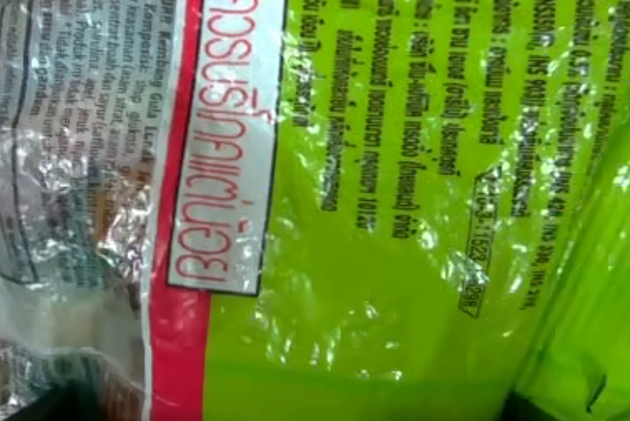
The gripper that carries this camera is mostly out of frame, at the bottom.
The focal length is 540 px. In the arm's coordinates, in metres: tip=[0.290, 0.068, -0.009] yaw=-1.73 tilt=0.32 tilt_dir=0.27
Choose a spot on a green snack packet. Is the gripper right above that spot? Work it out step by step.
Green snack packet: pixel (424, 172)
Where the gripper would land: (283, 415)
Error right in the picture: about 0.020 m
Error up in the picture: about 0.044 m
Picture right, in the arm's axes = (cos(yaw), sin(yaw)) = (cos(-1.73), sin(-1.73)) = (-0.159, -0.987)
Picture up, in the arm's axes = (-sin(yaw), cos(yaw)) = (0.987, -0.159)
Move = error right * picture right + error up * picture up = 0.020 * (-0.159, -0.987) + 0.044 * (0.987, -0.159) = (0.040, -0.027) m
Goal = tip + move = (0.290, 0.068) + (0.040, -0.027) = (0.330, 0.041) m
Length of the move = sqrt(0.040^2 + (-0.027)^2) = 0.048 m
Lined up (within 0.02 m)? 0.048 >= 0.02, so no
